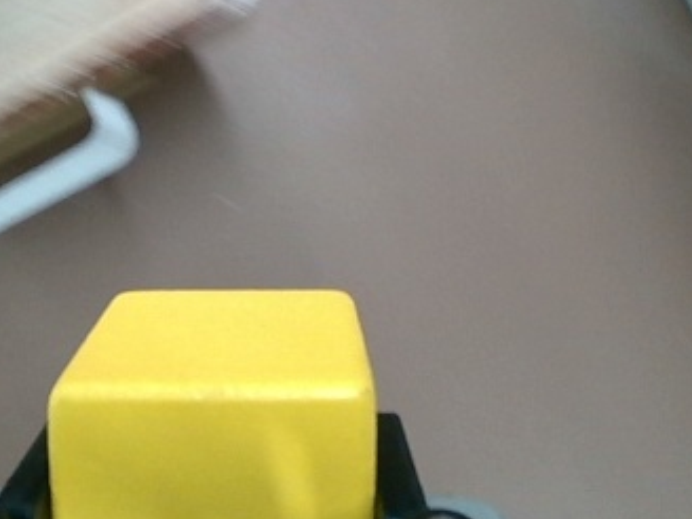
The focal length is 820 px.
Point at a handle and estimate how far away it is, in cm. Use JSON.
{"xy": [108, 146], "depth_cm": 40.9}
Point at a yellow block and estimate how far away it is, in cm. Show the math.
Position in the image: (212, 414)
Edges: (53, 476), (374, 476)
Apparent size = 374 - 53 = 321 px
Real size: about 5.0 cm
Depth = focal length * real size / apparent size = 820 * 5.0 / 321 = 12.8 cm
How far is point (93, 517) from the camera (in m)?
0.125
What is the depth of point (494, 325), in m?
0.570
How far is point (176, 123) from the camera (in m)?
0.560
